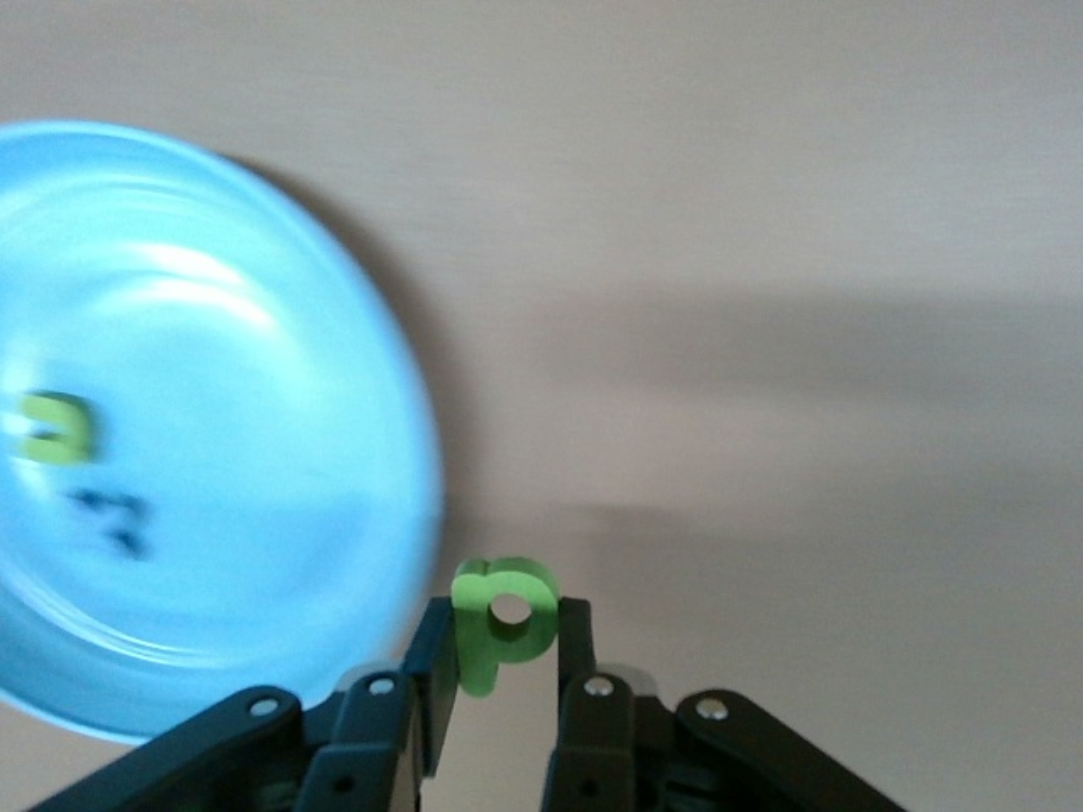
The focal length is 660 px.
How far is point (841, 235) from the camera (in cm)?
19.3
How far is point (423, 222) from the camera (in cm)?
20.2
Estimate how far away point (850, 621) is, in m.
0.218
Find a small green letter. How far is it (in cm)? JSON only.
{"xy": [56, 425], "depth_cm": 21.6}
